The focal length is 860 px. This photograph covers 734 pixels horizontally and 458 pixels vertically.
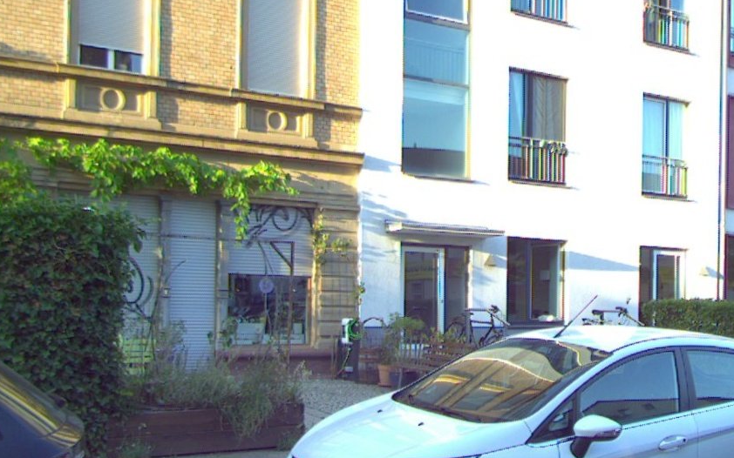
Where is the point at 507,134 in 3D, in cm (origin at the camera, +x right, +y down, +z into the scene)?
(315, -202, 1913)

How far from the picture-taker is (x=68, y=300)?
7844 mm

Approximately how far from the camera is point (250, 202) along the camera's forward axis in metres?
16.3

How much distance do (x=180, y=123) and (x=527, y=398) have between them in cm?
1182

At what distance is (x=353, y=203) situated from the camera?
55.4ft

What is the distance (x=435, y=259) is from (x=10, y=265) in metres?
11.0

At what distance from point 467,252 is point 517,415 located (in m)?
13.4

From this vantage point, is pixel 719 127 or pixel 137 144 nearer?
pixel 137 144

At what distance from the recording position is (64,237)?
7865 mm

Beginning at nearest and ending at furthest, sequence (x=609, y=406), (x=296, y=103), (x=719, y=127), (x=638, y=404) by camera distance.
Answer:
(x=609, y=406) < (x=638, y=404) < (x=296, y=103) < (x=719, y=127)

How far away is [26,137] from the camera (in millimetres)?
14277

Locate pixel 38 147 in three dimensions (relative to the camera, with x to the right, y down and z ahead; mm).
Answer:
(-5260, -1236, 14423)

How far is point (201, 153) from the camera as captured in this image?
15627mm

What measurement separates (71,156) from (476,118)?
26.6ft

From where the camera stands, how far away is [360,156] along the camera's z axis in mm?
16912

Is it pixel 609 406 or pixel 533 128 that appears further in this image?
pixel 533 128

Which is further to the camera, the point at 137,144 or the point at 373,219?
the point at 373,219

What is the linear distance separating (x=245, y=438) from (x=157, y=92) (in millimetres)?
8414

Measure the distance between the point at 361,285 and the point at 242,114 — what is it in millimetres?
3789

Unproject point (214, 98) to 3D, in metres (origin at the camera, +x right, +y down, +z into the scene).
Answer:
(-2.70, -2.22, 15.85)

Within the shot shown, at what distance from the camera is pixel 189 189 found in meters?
15.6

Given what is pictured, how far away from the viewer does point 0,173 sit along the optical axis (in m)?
13.8

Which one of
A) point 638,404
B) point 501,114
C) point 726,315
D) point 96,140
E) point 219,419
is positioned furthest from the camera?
point 501,114
